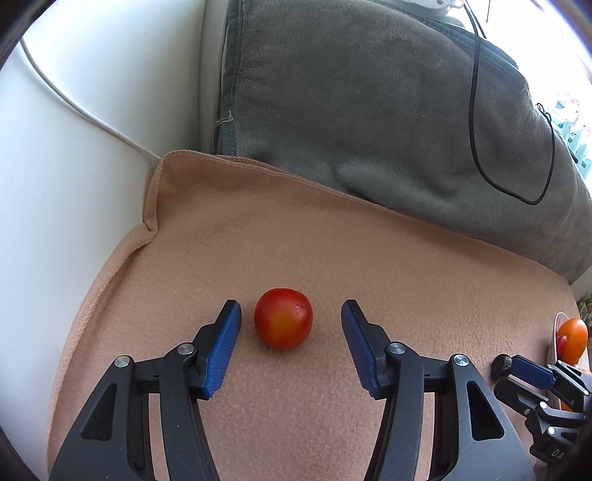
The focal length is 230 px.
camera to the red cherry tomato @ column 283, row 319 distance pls Seen from the camera, the red cherry tomato @ column 283, row 319 lies at a depth of 10.2 centimetres.
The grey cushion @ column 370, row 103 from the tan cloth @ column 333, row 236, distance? The vector from the grey cushion @ column 370, row 103 to the tan cloth @ column 333, row 236 has a length of 11.2 centimetres.
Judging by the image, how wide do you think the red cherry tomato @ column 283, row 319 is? The real-world width of the red cherry tomato @ column 283, row 319 is close to 2.9 centimetres.
